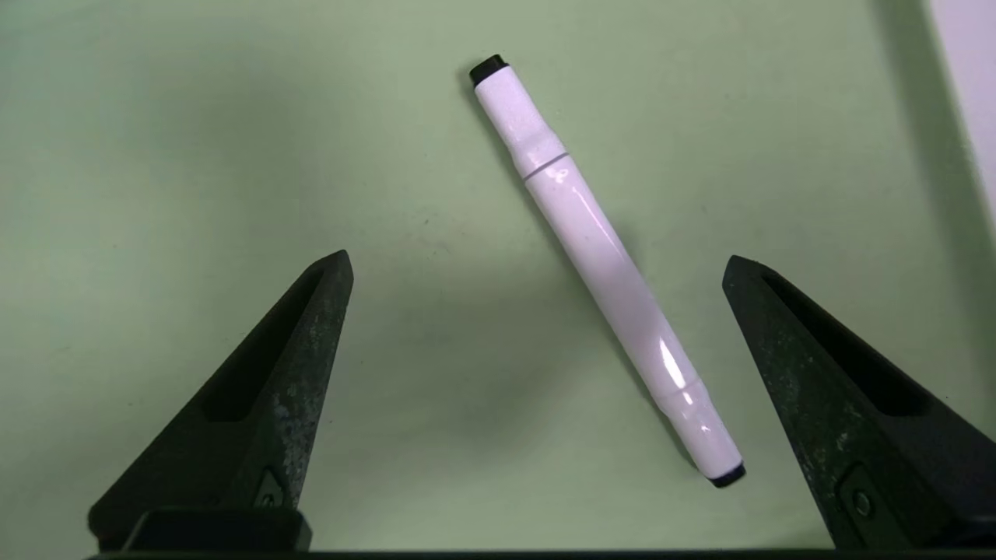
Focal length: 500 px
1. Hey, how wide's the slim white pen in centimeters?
1.6
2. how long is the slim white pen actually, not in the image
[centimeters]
15.0
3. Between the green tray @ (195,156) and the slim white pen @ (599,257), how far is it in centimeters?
13.3
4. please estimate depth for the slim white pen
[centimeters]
15.1
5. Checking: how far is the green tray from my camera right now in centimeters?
16.1
